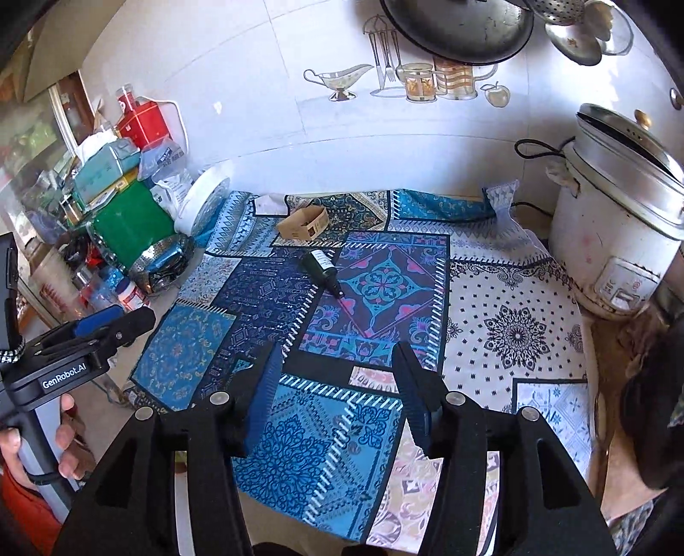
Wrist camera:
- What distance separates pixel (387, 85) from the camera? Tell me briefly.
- Roughly 35.4 cm from the viewpoint.
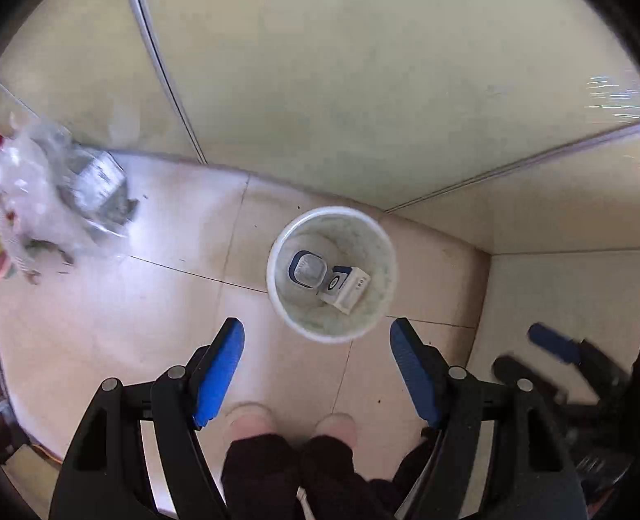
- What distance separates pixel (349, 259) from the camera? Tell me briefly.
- Roughly 39.6 cm from the viewpoint.
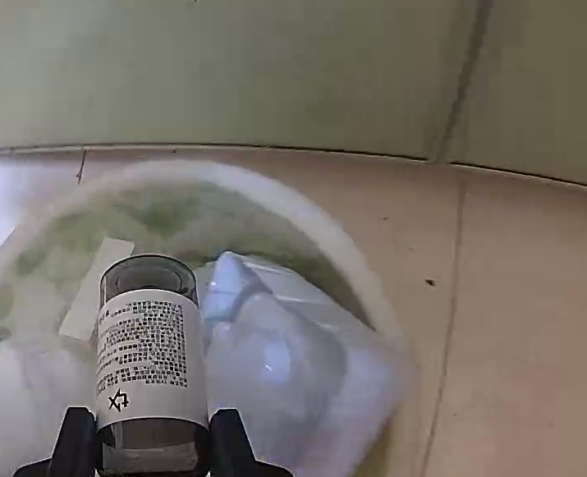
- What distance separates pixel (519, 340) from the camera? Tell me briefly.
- Roughly 28.2 cm from the viewpoint.
